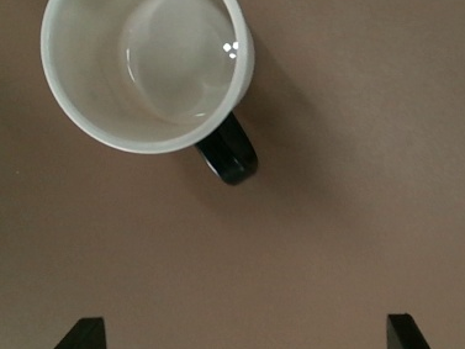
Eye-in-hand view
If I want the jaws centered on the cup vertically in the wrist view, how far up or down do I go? 4 in up
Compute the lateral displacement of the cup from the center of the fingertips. 3 in to the left
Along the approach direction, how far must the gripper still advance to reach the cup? Approximately 6 in
